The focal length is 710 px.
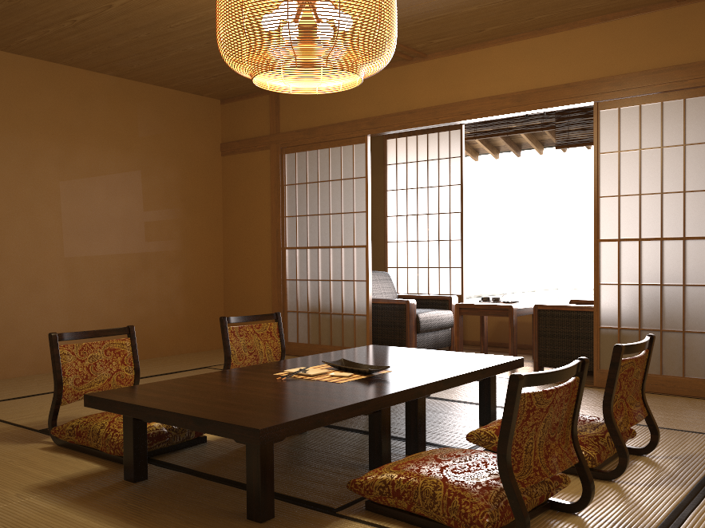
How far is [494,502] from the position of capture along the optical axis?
223cm

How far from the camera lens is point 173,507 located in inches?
99.1

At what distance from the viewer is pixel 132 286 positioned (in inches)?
246

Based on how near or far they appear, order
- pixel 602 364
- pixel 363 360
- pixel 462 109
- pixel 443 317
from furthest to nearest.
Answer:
pixel 602 364 → pixel 443 317 → pixel 462 109 → pixel 363 360

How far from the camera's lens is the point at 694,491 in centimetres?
269

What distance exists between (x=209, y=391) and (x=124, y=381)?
3.40ft

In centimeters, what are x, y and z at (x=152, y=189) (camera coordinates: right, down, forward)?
(-183, -68, 642)

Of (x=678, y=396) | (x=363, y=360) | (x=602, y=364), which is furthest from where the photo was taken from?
(x=602, y=364)

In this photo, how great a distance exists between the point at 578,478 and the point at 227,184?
5.01 m

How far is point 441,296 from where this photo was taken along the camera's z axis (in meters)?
6.85

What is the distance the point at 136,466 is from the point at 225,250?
440 centimetres

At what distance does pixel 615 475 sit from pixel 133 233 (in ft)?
15.5

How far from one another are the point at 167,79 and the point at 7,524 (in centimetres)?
467

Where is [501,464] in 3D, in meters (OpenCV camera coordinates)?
(0.44, 0.60, 2.12)

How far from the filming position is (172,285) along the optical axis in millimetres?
6605

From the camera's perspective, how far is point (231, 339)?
433cm

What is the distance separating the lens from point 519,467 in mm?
2164

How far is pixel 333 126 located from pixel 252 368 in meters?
3.24

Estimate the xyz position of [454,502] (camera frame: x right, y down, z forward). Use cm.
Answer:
(32, 75, 223)

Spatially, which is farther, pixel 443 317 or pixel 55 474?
pixel 443 317

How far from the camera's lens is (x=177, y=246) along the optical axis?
6.65 meters

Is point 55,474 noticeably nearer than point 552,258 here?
Yes

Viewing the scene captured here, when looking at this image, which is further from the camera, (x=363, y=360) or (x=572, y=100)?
(x=572, y=100)
